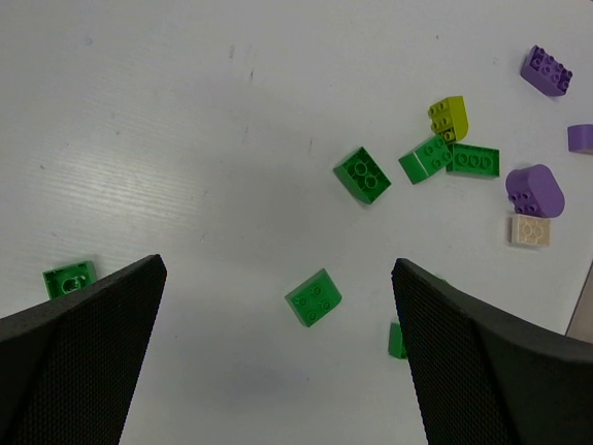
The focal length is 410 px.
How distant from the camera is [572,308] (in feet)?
1.587

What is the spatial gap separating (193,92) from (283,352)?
0.819 ft

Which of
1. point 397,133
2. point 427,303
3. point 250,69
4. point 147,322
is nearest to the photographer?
point 427,303

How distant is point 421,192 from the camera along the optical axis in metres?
0.428

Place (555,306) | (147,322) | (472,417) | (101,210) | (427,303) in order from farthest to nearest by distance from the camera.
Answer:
1. (555,306)
2. (101,210)
3. (147,322)
4. (427,303)
5. (472,417)

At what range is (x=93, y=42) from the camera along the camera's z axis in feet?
1.105

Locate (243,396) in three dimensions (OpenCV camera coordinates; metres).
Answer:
(-0.046, 0.154, 0.357)

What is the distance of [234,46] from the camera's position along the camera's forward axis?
37.4cm

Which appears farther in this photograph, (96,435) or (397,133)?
(397,133)

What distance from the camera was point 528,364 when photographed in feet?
0.213

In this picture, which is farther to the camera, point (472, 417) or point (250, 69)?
point (250, 69)

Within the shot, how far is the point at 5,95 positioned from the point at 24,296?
6.32 inches

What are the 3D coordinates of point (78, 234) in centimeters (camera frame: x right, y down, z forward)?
(-17.7, 1.0, 32.4)

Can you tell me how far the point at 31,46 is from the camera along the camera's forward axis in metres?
0.322

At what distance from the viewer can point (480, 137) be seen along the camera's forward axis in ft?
1.499

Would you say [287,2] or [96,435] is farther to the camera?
[287,2]

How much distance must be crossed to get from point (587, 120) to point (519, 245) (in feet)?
0.660

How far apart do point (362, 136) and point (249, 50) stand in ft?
0.457

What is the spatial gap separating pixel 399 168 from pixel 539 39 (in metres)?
0.270

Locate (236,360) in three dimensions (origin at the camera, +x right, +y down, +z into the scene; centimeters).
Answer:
(-5.3, 12.2, 35.7)

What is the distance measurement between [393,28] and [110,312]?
0.427 meters

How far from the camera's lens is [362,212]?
0.405 metres

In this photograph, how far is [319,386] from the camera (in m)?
0.379
